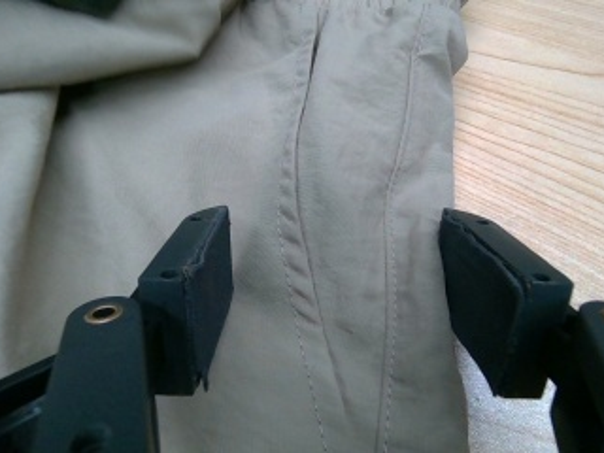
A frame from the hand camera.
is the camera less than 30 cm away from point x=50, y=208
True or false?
True.

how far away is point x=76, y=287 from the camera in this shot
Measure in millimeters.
99 mm.

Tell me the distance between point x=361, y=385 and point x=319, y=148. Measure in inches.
2.4 in.

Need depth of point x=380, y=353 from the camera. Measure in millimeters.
86 mm.

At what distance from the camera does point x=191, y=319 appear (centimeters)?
6.8 cm.

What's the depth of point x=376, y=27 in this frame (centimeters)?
14.2 cm.

